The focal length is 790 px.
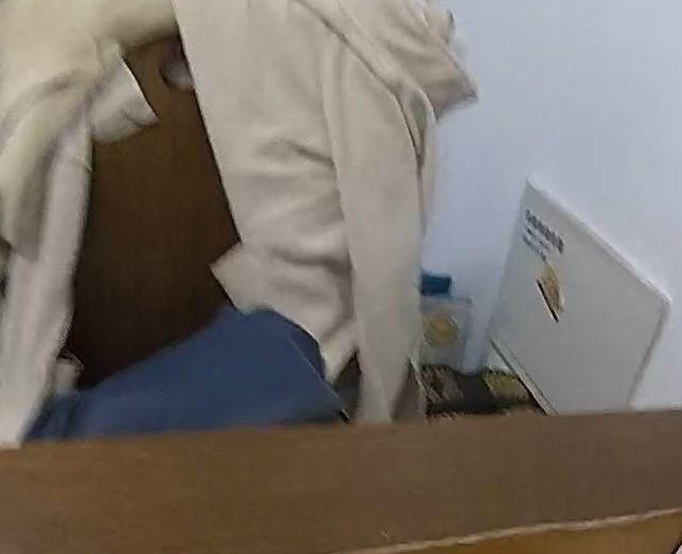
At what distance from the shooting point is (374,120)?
0.852 m

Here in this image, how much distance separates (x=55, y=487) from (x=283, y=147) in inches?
22.02

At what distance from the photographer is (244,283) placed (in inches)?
34.23

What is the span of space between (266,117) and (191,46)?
111 millimetres

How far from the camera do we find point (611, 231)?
1156mm

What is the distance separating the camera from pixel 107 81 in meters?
0.786

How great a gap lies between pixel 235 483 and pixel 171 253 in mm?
528

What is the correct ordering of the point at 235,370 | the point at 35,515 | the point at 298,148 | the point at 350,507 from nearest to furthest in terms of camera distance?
the point at 35,515
the point at 350,507
the point at 235,370
the point at 298,148

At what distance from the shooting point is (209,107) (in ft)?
2.693

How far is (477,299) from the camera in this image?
155.6 centimetres

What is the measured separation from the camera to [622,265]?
111.6 centimetres

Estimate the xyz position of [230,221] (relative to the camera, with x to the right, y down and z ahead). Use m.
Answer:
(-0.121, -0.062, 0.870)

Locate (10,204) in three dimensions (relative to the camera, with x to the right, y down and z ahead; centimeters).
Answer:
(-33.0, -8.2, 75.0)

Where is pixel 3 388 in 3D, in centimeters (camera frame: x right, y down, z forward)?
(-38.5, 11.8, 84.2)

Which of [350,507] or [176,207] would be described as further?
[176,207]

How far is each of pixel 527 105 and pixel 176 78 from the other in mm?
767

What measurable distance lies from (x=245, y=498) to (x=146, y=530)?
0.167ft

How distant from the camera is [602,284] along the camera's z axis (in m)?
1.162

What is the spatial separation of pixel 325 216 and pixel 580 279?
20.79 inches

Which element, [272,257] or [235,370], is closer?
[235,370]

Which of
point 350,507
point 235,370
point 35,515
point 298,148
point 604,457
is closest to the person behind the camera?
point 35,515

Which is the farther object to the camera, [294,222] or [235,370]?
[294,222]

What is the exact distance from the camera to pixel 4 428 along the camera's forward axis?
844 millimetres
